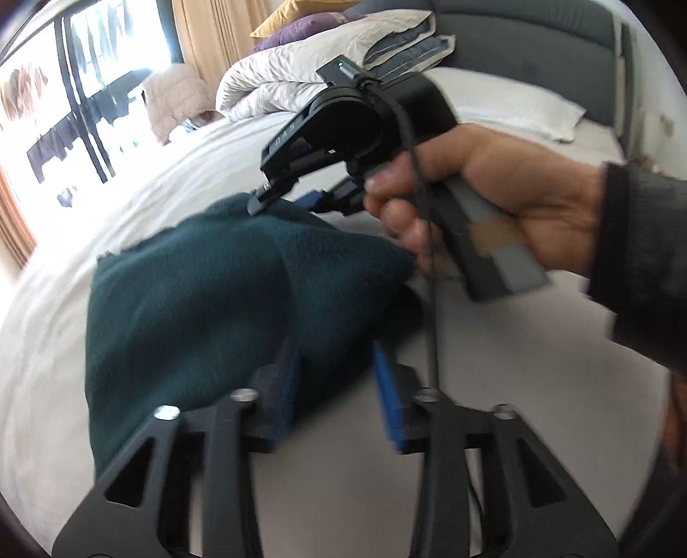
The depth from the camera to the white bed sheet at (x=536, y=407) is 111 millimetres.
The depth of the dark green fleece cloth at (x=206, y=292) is 129 millimetres.
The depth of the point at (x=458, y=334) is 157 millimetres.
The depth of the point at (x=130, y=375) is 110 millimetres.
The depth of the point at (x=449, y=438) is 52 millimetres.
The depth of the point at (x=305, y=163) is 154 millimetres.
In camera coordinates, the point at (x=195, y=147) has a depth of 821 millimetres.
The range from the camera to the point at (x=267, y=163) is 154 millimetres.
